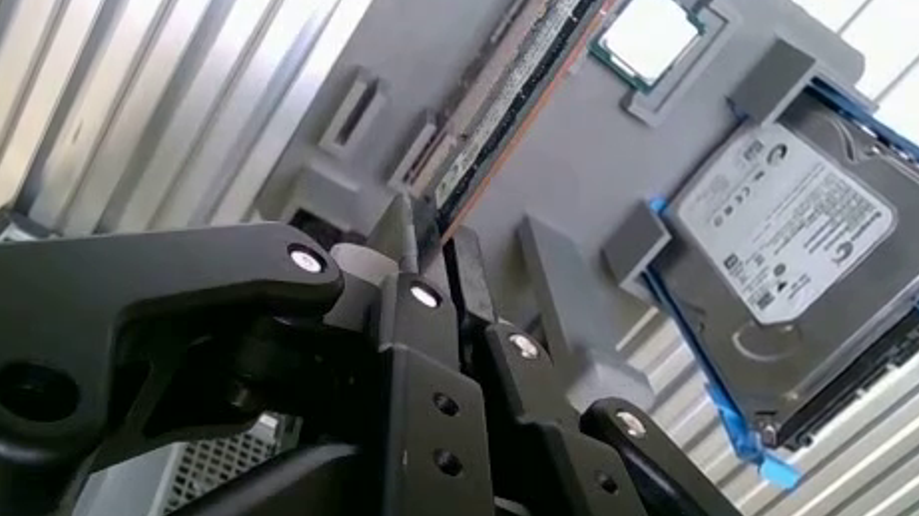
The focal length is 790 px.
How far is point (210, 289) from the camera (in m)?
0.092
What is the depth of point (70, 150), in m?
0.384
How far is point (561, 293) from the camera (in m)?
0.332
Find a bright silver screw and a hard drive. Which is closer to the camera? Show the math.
Bright silver screw: at (300, 254), depth ≈ 11.0 cm
Hard drive: at (814, 244), depth ≈ 28.9 cm
Depths: 11.0 < 28.9
Closer: bright silver screw
